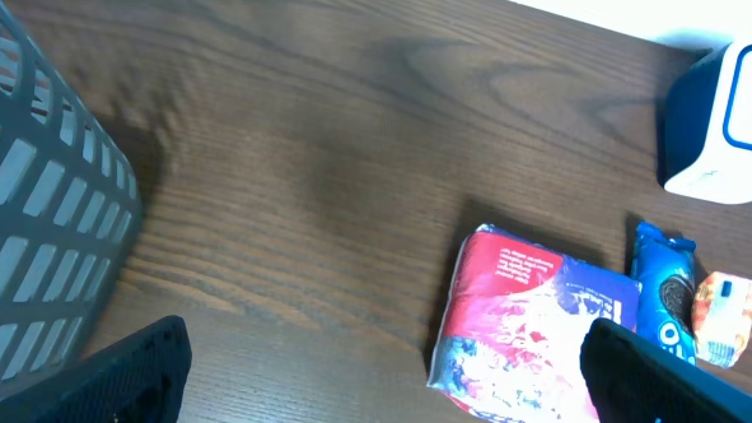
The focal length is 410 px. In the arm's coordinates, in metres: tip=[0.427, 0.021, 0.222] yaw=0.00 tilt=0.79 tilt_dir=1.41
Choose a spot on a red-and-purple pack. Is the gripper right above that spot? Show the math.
Red-and-purple pack: pixel (528, 300)
Where the gripper would land: (334, 334)
Offset right in the picture ~ 0.127 m
Offset up in the picture ~ 0.023 m
Picture right, in the arm's axes = (cos(yaw), sin(yaw)) = (cos(0.00), sin(0.00)) = (1.000, 0.000)
Picture up, in the arm's axes = (-sin(yaw), cos(yaw)) = (0.000, 1.000)
Move = offset right * picture right + offset up * picture up = 0.127 * (1.000, 0.000) + 0.023 * (0.000, 1.000) = (0.127, 0.023) m
Target = tip + move = (0.427, 0.021) + (0.127, 0.023) = (0.554, 0.044) m
Length of the move = sqrt(0.127**2 + 0.023**2) = 0.129 m
Lined up (within 0.02 m)? 0.129 >= 0.02, so no
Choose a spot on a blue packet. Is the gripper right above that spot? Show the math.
Blue packet: pixel (664, 255)
Where the gripper would land: (334, 334)
Offset right in the picture ~ 0.272 m
Offset up in the picture ~ 0.064 m
Picture right, in the arm's axes = (cos(yaw), sin(yaw)) = (cos(0.00), sin(0.00)) = (1.000, 0.000)
Picture up, in the arm's axes = (-sin(yaw), cos(yaw)) = (0.000, 1.000)
Move = offset right * picture right + offset up * picture up = 0.272 * (1.000, 0.000) + 0.064 * (0.000, 1.000) = (0.272, 0.064) m
Target = tip + move = (0.427, 0.021) + (0.272, 0.064) = (0.699, 0.085) m
Length of the move = sqrt(0.272**2 + 0.064**2) = 0.279 m
Lined up (within 0.02 m)? 0.279 >= 0.02, so no
